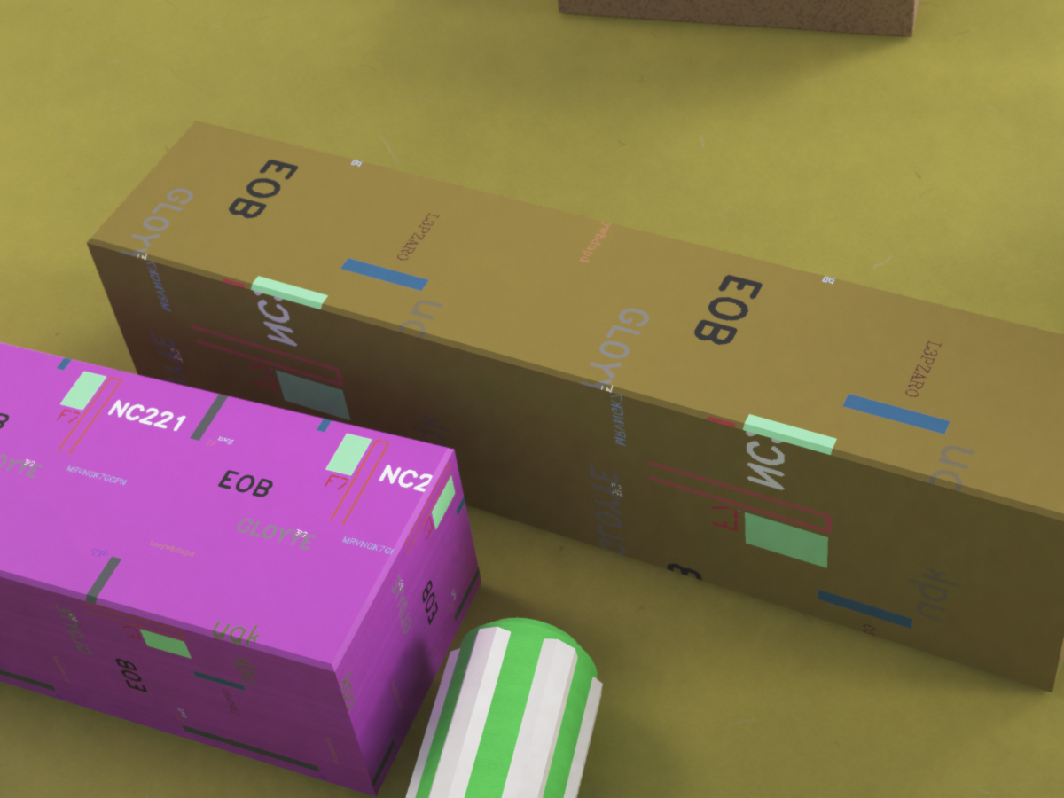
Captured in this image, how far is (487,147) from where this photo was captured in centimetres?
41.9

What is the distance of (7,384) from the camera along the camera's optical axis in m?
0.326

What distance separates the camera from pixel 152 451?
31.1 centimetres

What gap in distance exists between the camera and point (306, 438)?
1.014 feet

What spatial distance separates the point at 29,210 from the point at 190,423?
131 millimetres

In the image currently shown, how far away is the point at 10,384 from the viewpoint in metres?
0.326

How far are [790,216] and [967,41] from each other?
75mm

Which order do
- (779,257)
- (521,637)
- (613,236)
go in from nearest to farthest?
(521,637), (613,236), (779,257)

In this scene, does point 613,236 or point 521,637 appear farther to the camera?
point 613,236

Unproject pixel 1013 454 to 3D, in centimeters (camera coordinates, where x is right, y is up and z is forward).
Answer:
(7.6, -0.9, 28.1)

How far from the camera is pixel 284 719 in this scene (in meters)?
0.296

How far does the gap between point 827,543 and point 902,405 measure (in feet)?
0.094

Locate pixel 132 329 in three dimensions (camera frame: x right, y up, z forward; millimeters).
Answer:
(-80, 14, 355)

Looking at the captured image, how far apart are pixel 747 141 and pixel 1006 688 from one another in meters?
0.155

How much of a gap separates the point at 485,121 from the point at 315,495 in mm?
153

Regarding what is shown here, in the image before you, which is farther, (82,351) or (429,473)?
(82,351)

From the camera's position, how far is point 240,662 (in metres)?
0.286

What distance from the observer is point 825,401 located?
0.292 metres

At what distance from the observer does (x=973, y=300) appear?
1.213 feet

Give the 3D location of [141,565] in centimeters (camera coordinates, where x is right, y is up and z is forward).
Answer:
(-6.4, -2.7, 29.4)

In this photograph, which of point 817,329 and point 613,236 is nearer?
point 817,329

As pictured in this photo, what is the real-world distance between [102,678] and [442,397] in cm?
7.7

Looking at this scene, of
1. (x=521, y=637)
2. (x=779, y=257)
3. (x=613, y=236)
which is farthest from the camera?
(x=779, y=257)
